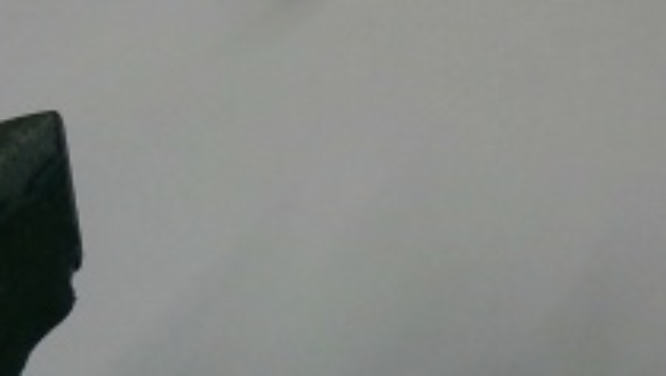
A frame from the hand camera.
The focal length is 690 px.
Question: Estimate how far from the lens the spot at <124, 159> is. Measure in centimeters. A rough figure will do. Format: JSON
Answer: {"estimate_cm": 21}

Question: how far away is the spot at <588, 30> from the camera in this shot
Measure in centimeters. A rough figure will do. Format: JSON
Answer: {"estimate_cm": 22}

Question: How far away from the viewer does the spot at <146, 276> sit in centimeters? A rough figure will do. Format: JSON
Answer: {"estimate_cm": 18}

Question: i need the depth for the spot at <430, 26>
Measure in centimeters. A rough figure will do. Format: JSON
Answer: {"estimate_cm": 23}

